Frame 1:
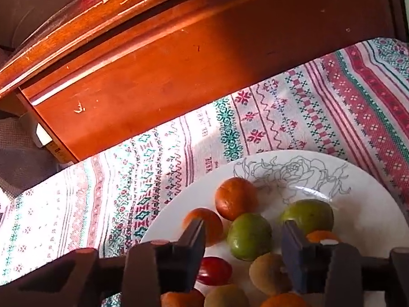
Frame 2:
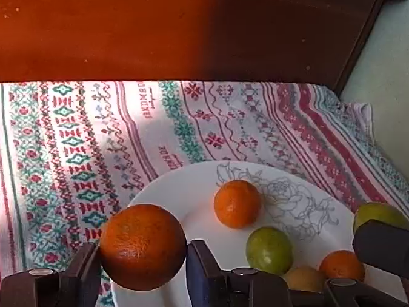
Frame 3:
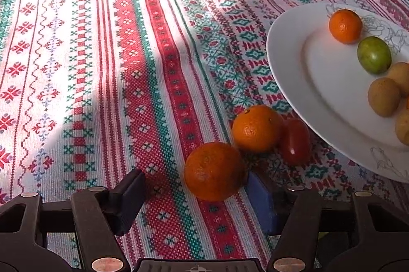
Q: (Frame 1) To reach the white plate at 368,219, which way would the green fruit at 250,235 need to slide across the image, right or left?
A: right
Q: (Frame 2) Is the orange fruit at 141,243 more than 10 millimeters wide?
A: Yes.
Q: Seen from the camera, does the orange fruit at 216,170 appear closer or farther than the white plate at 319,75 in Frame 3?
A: closer
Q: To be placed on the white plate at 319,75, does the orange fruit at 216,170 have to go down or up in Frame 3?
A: up
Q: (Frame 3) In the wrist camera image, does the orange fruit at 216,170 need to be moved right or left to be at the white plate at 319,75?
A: right
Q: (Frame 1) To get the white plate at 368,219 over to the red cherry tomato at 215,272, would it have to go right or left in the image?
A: left
